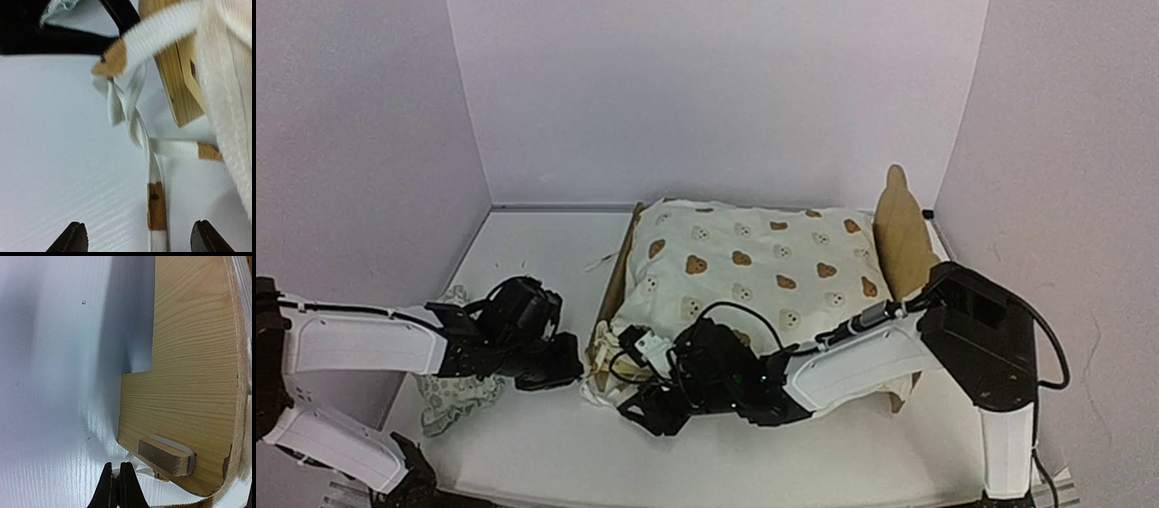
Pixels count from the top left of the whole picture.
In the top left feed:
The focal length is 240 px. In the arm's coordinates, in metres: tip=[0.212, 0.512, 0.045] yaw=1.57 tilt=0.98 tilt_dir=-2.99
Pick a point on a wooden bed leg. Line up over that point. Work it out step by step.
Wooden bed leg: at (178, 84)
Spot straight below the gripper: (158, 231)
Error right in the picture ≈ 0.023 m
Error up in the picture ≈ 0.072 m
Picture right, in the arm's axes = (cos(yaw), sin(yaw)) = (cos(1.57), sin(1.57)) = (0.001, 1.000)
Picture up, in the arm's axes = (-sin(yaw), cos(yaw)) = (-1.000, 0.001)
Move = error right × picture right + error up × picture up = 0.023 × (0.001, 1.000) + 0.072 × (-1.000, 0.001) = (-0.072, 0.023) m
Target = tip + move = (0.212, 0.512) + (-0.072, 0.023) = (0.140, 0.535) m
Length of the move = √((-0.072)² + 0.023²) = 0.076 m
Lined up before the move (within 0.02 m)? 0.076 ≥ 0.02, so no
